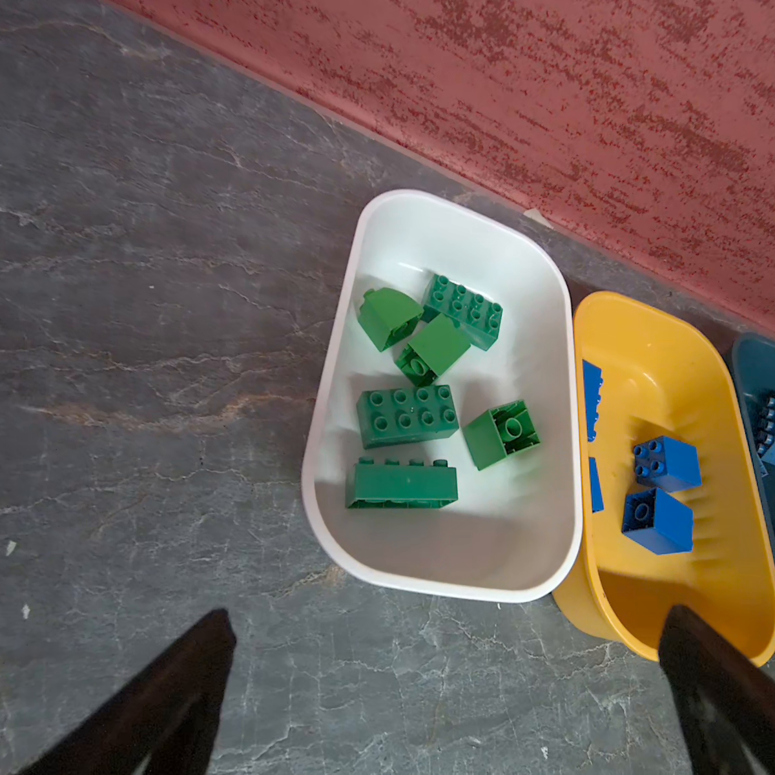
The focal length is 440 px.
Compared to the blue brick at x=664, y=464, does the white tub at x=492, y=547 lie to the left or the right in this wrist-camera image?
(A) right
(B) left
Answer:
B
Versus the green brick at x=500, y=431, is the yellow tub at x=668, y=391 further right or further left in the image?
(A) left
(B) right
Answer:
B
quick one: in the image, would the white tub at x=492, y=547 go down or up to get to the yellow tub at x=668, y=391?
(A) down
(B) up
Answer:
B
Looking at the gripper camera image, is the green brick at x=500, y=431 narrower than 7 centimeters?
(A) Yes
(B) No
Answer:
A
